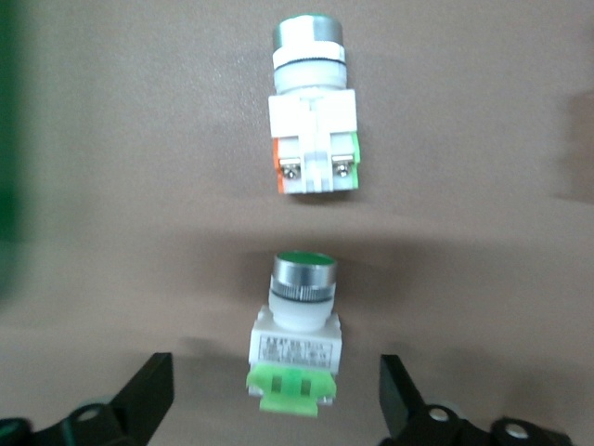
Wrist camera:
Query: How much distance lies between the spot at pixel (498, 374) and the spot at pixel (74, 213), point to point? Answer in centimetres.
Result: 21.1
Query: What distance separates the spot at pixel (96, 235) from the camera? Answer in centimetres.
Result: 16.5
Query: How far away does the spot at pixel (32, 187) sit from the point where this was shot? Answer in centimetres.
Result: 16.2
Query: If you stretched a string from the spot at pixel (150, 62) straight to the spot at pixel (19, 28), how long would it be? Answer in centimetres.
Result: 5.6
